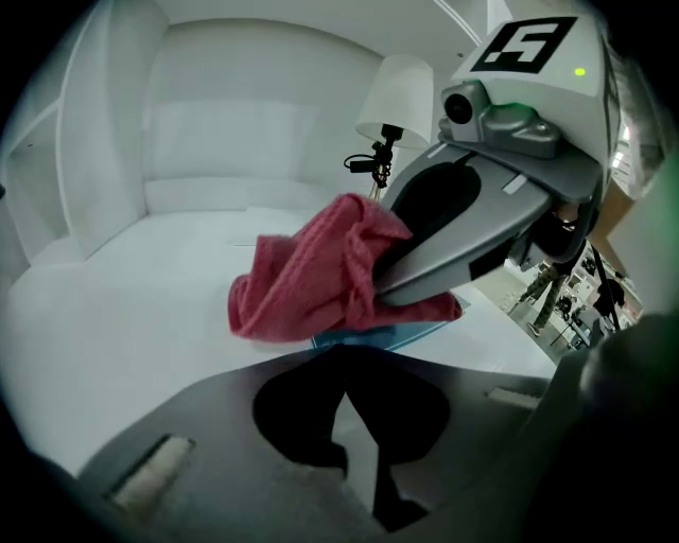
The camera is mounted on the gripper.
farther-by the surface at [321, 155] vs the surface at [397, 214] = 0.25 m.
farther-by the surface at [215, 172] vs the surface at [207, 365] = 0.21 m.
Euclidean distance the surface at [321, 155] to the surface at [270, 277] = 0.42 m.
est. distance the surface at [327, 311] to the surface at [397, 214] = 0.08 m.
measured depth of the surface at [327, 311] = 0.08 m.
